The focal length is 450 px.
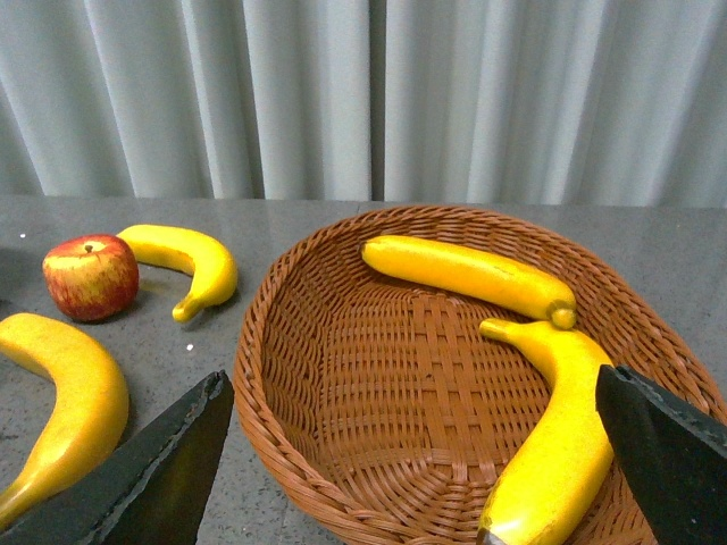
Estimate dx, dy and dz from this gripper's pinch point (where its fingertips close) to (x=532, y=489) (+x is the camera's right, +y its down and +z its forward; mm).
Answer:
(65, 70, 95)

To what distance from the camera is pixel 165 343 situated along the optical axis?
1.201 ft

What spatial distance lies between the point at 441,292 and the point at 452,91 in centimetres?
33.0

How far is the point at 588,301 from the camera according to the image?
33.2cm

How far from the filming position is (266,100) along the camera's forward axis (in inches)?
23.49

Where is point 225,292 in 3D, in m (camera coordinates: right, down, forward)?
(-0.123, 0.013, 0.402)

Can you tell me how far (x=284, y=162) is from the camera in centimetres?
64.4

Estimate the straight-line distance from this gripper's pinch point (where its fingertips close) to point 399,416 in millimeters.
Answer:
197

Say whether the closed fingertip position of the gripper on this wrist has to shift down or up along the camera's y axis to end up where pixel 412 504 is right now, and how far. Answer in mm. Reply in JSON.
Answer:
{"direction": "down", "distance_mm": 96}

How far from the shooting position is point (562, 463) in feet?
0.679

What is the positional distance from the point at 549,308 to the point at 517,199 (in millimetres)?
390

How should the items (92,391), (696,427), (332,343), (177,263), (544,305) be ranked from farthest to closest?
1. (177,263)
2. (332,343)
3. (544,305)
4. (92,391)
5. (696,427)

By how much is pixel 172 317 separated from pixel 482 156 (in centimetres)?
45.2

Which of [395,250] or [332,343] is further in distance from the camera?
[395,250]

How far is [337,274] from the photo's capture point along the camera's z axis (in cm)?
40.2

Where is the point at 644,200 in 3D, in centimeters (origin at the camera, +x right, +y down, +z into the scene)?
(40.1, -11.1, 64.1)

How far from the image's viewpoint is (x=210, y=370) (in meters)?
0.337

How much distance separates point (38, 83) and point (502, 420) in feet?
2.329

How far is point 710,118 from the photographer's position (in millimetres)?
590

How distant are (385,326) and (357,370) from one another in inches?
2.28

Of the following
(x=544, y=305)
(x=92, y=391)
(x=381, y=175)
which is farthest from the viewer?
(x=381, y=175)

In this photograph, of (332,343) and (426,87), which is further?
(426,87)

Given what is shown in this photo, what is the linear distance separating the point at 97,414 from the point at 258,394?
0.367ft

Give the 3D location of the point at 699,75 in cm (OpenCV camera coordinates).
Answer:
(41.0, -24.8, 54.9)

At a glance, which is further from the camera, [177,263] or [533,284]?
[177,263]

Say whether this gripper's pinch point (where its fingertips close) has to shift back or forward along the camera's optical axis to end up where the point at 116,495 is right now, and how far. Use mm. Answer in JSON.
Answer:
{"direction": "back", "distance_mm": 37}

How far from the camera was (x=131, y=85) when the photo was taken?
1.946 ft
